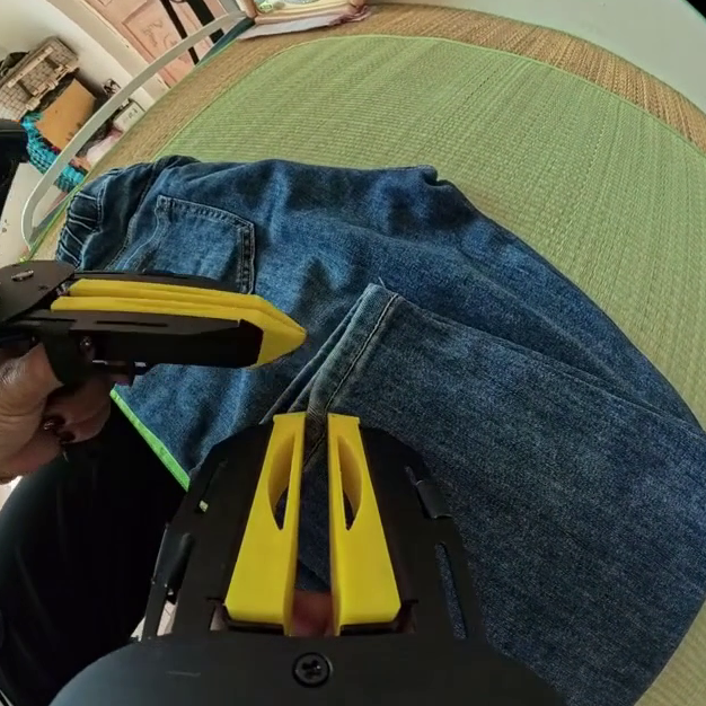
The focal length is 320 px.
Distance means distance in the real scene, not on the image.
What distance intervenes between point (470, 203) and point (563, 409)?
7.76 inches

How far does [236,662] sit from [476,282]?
235mm

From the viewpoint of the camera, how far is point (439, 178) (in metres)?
0.302

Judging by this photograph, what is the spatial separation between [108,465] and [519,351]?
36.9 cm

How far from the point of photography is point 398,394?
197 millimetres

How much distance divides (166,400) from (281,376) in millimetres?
120

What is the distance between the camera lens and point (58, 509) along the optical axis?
18.8cm

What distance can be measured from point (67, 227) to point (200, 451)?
391 millimetres

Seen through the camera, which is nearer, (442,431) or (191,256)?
(442,431)

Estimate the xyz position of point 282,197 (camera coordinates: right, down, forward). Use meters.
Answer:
(-0.061, -0.148, 0.281)

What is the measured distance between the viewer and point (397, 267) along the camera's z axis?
0.779ft

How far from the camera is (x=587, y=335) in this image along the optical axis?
205 millimetres

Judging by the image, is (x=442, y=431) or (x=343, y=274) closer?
(x=442, y=431)

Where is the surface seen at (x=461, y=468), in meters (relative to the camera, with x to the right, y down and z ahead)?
(0.067, 0.066, 0.177)

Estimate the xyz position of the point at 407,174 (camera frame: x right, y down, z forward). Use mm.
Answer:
(51, -161, 267)

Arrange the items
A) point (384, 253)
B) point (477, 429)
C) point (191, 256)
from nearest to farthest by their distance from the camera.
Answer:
point (477, 429), point (384, 253), point (191, 256)

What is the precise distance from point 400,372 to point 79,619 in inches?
14.55

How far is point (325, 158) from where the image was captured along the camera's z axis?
35.0cm

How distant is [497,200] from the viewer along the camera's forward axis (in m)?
0.280

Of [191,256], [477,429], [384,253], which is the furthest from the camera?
[191,256]

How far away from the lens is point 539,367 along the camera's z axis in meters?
0.193

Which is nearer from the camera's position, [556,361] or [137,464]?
[556,361]

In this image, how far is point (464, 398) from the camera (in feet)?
0.633
